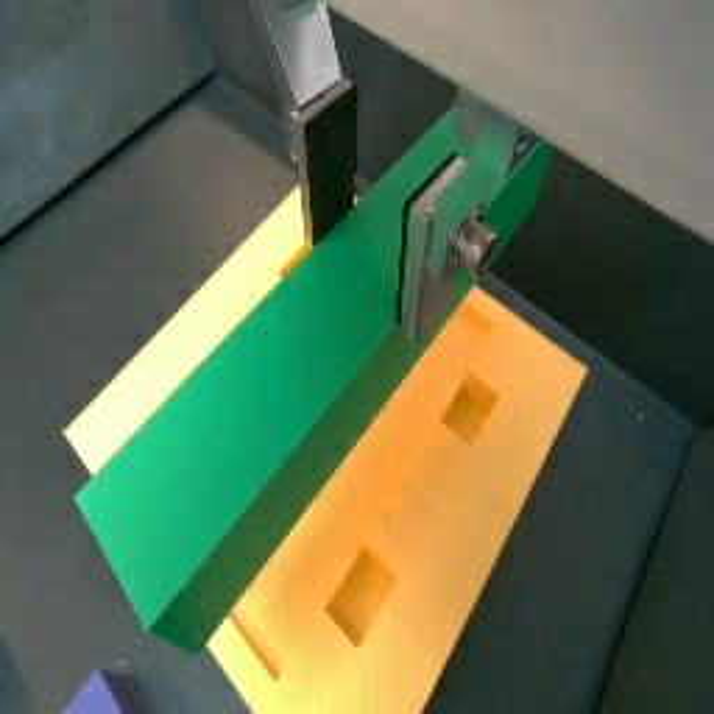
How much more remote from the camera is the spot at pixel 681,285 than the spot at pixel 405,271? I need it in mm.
146 millimetres
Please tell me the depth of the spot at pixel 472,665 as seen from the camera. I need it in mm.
253 millimetres
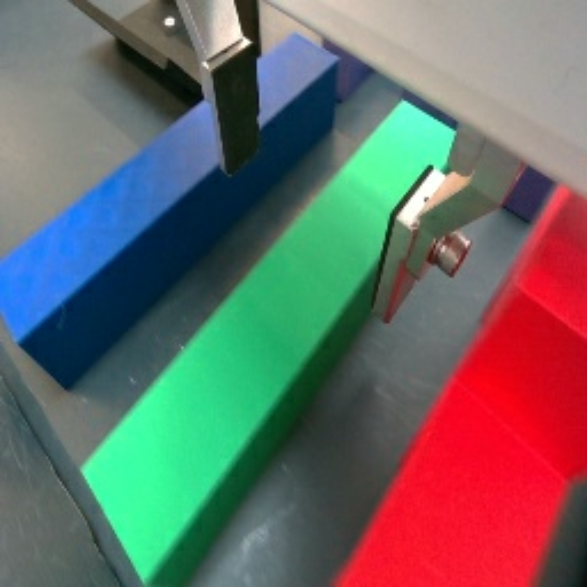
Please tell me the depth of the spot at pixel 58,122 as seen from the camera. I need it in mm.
261 millimetres
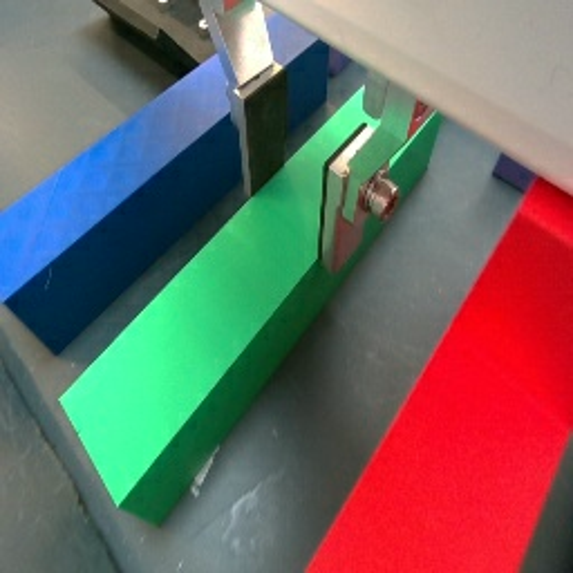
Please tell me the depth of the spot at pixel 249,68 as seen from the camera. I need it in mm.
141 millimetres
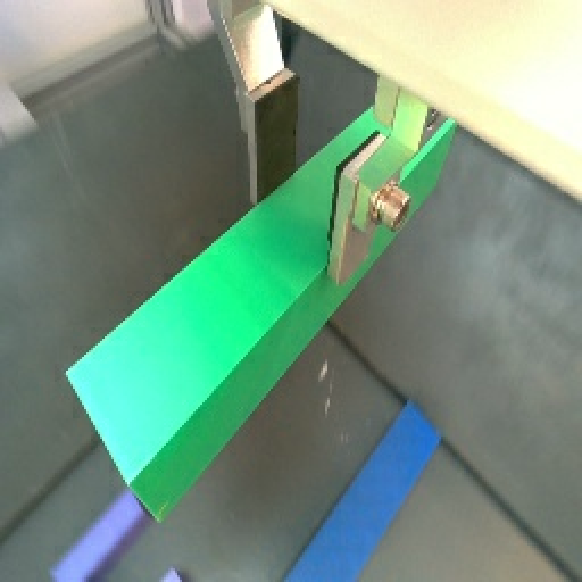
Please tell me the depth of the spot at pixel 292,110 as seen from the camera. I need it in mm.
163 millimetres
